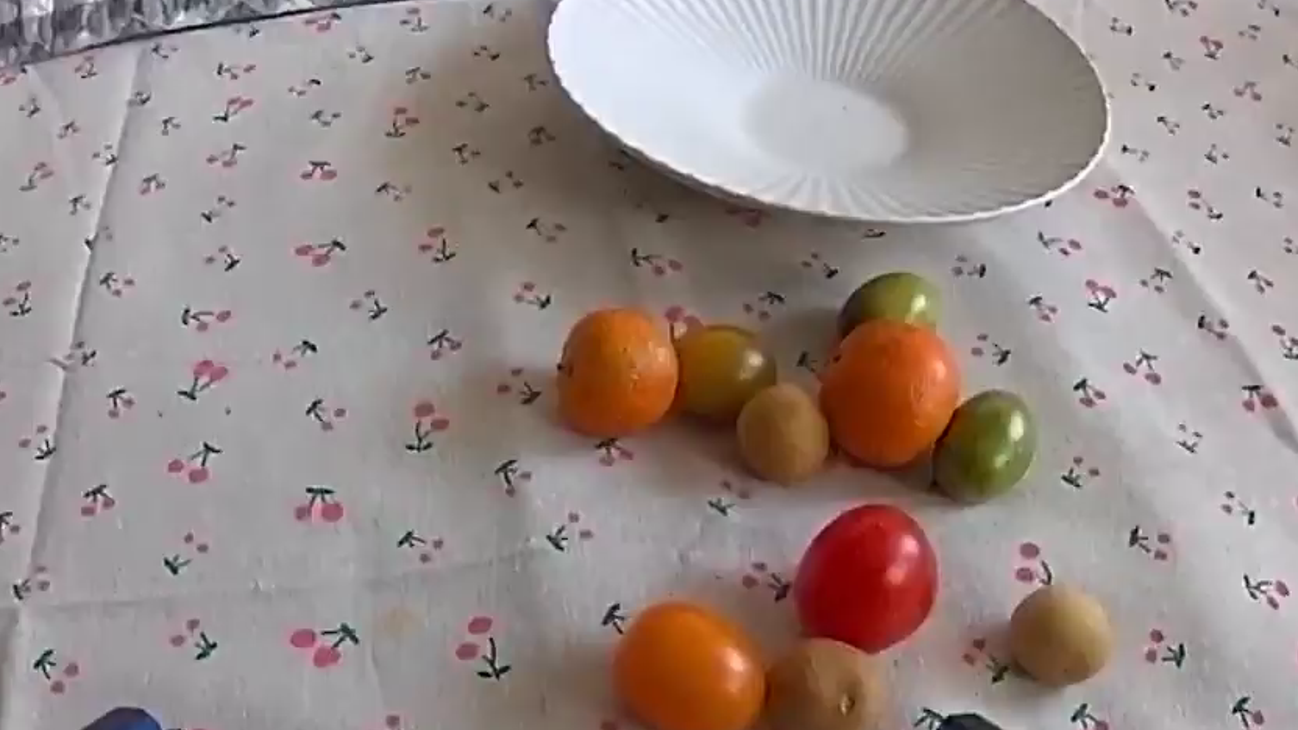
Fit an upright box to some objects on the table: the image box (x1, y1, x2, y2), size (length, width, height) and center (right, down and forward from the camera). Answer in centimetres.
1. brown longan fruit: [1008, 583, 1114, 688], [2.5, 2.2, 1.9], [10.6, 7.0, 28.2] cm
2. red tomato: [793, 504, 939, 652], [3.2, 3.0, 3.1], [5.4, 5.7, 28.4] cm
3. green tomato: [933, 390, 1037, 502], [3.0, 2.2, 2.2], [9.6, 2.5, 32.3] cm
4. orange tomato: [819, 320, 959, 468], [3.5, 3.3, 3.3], [6.8, 1.2, 32.7] cm
5. brown longan fruit: [735, 382, 830, 485], [2.4, 1.9, 2.1], [3.8, 2.2, 32.4] cm
6. orange tomato: [557, 309, 679, 438], [3.0, 2.6, 3.1], [-0.8, 0.6, 33.0] cm
7. green tomato: [676, 324, 777, 424], [2.6, 2.0, 2.0], [2.3, 0.5, 34.0] cm

